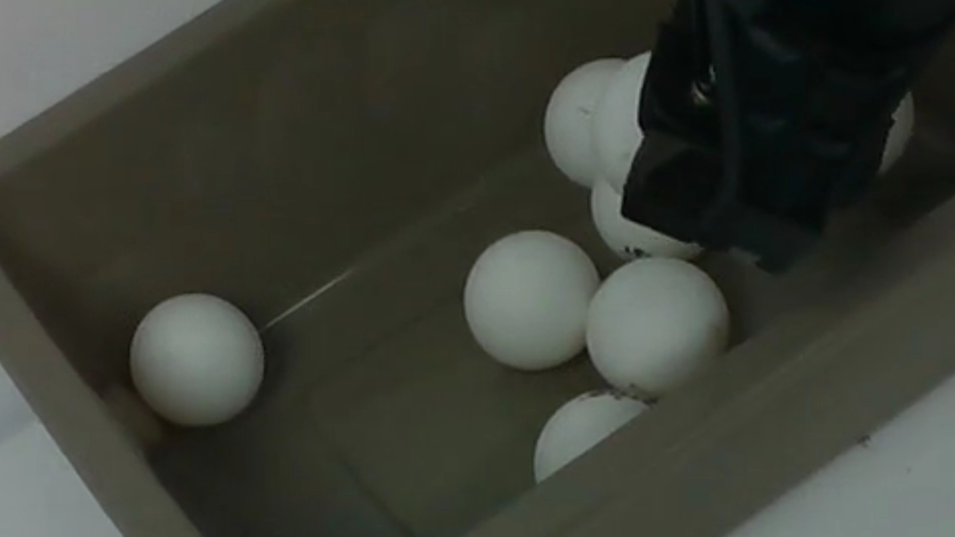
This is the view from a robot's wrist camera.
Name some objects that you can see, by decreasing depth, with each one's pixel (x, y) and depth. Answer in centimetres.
- white ball: [196, 360]; 52.6 cm
- white ball: [526, 300]; 50.8 cm
- white ball: [582, 424]; 46.6 cm

